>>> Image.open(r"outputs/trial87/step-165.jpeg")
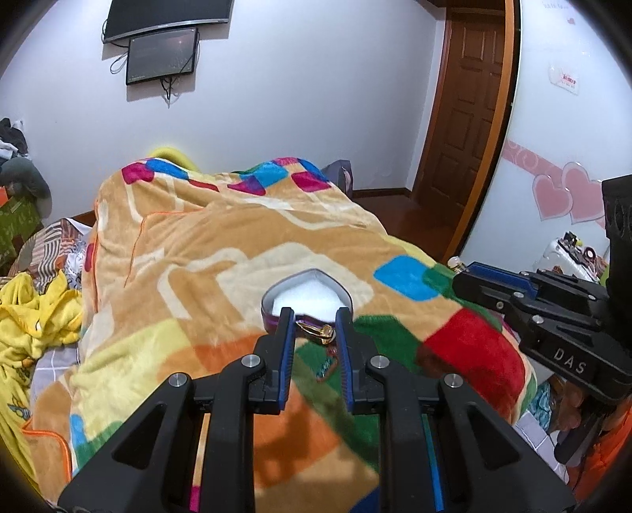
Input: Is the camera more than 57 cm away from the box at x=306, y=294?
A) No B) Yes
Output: A)
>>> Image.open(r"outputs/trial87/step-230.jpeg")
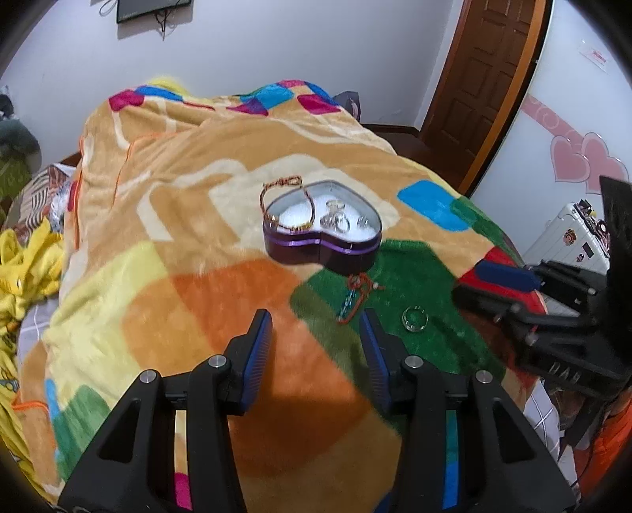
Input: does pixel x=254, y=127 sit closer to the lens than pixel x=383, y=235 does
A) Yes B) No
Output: B)
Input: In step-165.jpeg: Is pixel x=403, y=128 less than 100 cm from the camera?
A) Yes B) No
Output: B)
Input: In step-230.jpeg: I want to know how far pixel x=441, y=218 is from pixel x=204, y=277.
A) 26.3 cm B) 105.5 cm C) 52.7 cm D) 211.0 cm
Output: A)
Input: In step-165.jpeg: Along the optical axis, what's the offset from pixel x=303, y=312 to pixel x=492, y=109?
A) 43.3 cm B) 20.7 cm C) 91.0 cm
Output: C)
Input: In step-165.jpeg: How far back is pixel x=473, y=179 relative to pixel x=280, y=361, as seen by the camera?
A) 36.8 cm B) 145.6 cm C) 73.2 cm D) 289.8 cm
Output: B)
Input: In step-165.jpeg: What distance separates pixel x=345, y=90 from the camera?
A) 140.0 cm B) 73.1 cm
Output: A)
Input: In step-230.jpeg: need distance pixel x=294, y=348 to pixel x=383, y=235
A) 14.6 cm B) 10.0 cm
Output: A)
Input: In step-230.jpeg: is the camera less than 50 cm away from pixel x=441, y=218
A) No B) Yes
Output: B)
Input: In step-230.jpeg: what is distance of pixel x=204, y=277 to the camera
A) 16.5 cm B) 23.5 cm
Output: A)
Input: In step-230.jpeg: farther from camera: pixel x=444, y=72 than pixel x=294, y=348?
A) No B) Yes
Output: B)
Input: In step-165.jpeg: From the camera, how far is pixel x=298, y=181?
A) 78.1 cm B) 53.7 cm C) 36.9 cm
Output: A)
